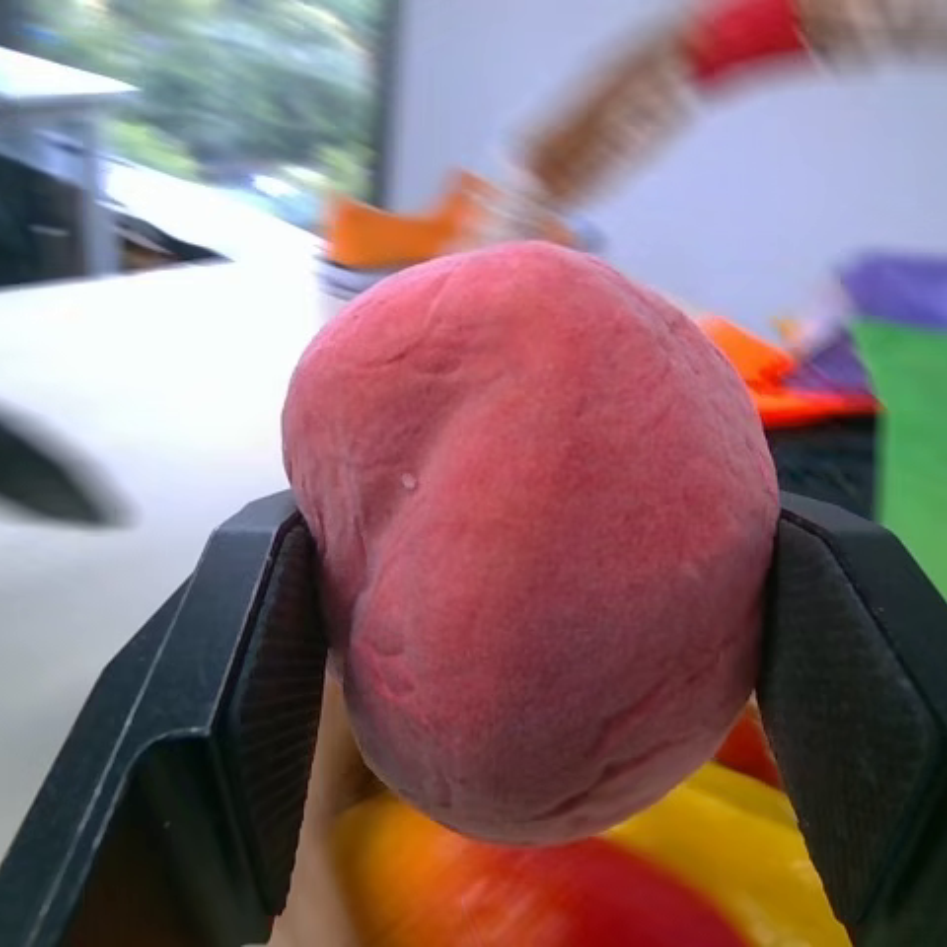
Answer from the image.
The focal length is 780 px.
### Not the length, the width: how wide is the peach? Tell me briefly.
The peach is approximately 5.0 centimetres in width.

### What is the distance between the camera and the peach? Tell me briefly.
The distance from the camera to the peach is 7.3 centimetres.

